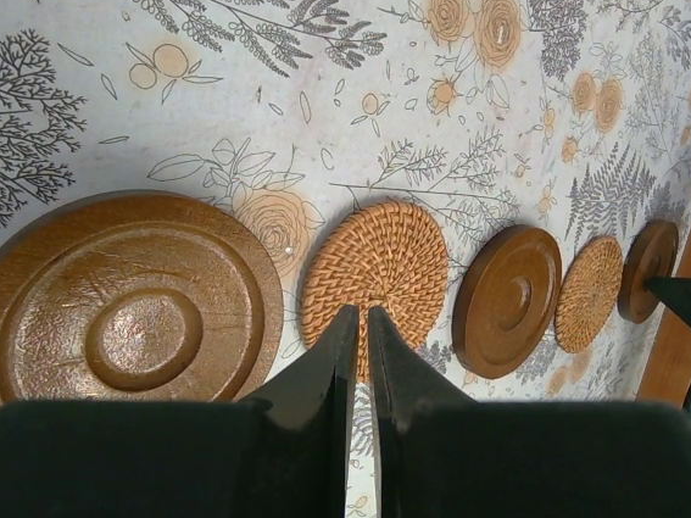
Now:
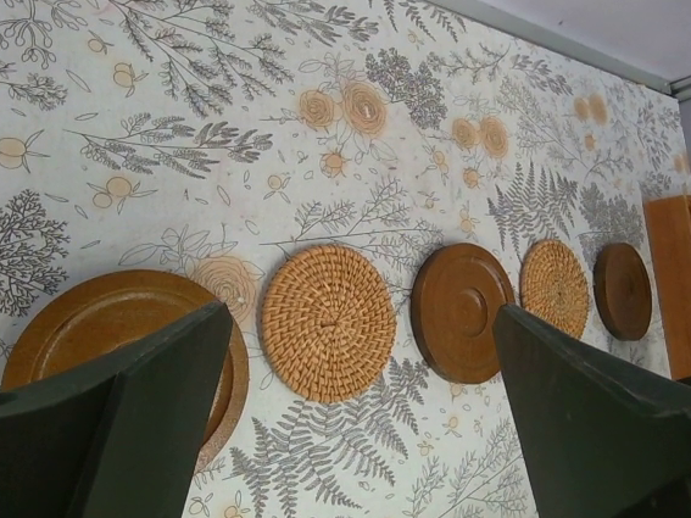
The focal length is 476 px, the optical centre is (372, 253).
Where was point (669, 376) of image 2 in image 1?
[639, 383]
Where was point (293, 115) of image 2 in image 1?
[418, 13]
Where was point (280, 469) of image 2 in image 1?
hidden
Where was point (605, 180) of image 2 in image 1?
[678, 182]
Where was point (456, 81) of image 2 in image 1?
[602, 21]
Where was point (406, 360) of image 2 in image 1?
[436, 342]
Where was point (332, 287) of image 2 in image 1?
[394, 254]
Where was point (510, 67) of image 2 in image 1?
[658, 20]
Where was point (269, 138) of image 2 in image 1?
[382, 39]
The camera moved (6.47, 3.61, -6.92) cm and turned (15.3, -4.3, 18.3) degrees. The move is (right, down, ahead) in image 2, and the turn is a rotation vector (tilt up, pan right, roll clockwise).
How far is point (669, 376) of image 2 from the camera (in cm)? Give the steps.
In image 1: (639, 383)
Lens distortion: small
Without the rotation = (639, 383) rotated by (-15.3, 4.3, -18.3) degrees = (770, 427)
Disparity in x = 770 − 669 = 101 px
Pixels from centre = 770 − 372 = 398 px
Depth = (focal length × move right − pixels from centre × move ahead) / disparity = (476 × 6.47 − 398 × (-6.92)) / 101 = (3079.72 − (-2754.16)) / 101 = 5833.88 / 101 = 57.8 cm
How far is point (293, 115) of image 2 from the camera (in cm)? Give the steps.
In image 1: (418, 13)
Lens distortion: small
Without the rotation = (418, 13) rotated by (-15.3, 4.3, -18.3) degrees = (396, 147)
Disparity in x = 396 − 293 = 103 px
Pixels from centre = 396 − 372 = 24 px
Depth = (focal length × move right − pixels from centre × move ahead) / disparity = (476 × 6.47 − 24 × (-6.92)) / 103 = (3079.72 − (-166.08)) / 103 = 3245.8 / 103 = 31.5 cm
